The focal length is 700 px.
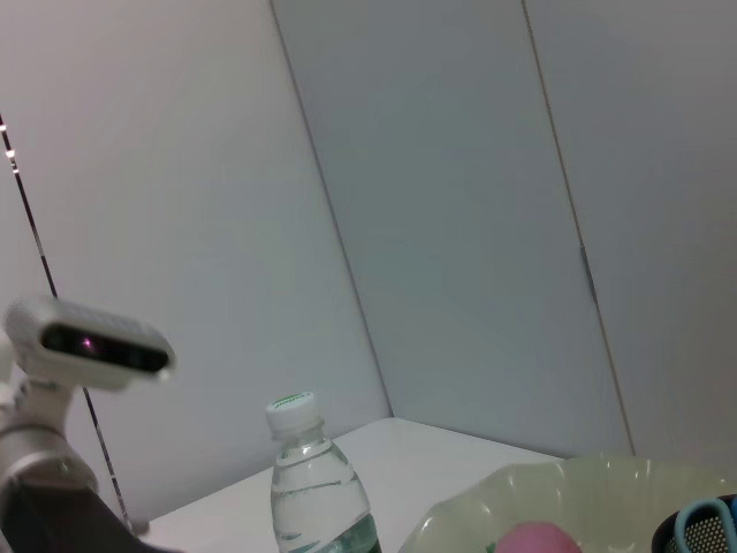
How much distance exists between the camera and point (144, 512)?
2.745 ft

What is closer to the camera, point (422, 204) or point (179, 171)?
point (422, 204)

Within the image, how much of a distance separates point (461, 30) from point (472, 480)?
42.5 centimetres

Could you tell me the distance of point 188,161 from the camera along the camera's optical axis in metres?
0.862

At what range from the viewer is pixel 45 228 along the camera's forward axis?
801 mm

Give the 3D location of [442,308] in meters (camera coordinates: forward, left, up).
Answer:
(0.778, -0.075, -0.033)

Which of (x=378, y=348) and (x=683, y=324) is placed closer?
(x=683, y=324)

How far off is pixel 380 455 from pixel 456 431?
0.094 metres

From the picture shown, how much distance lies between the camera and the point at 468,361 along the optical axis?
2.513ft

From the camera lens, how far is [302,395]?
42.9cm

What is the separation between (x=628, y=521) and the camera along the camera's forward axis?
1.618 ft

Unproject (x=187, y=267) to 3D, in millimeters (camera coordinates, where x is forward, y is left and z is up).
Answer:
(859, 232, 13)

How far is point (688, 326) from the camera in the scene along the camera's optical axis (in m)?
0.523

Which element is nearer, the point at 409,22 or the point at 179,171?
the point at 409,22

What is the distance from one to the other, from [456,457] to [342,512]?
35.5 centimetres

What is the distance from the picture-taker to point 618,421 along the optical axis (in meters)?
0.607

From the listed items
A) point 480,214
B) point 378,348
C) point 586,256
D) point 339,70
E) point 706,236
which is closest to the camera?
point 706,236

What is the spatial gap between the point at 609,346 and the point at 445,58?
305 mm

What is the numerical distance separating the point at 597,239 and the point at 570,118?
100 mm

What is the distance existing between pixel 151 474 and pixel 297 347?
230 mm

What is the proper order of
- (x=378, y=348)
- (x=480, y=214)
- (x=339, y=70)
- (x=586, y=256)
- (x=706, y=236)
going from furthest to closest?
1. (x=378, y=348)
2. (x=339, y=70)
3. (x=480, y=214)
4. (x=586, y=256)
5. (x=706, y=236)

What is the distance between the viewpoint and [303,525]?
41.0 cm

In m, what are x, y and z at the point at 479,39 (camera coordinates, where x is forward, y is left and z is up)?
(0.620, -0.091, 0.211)
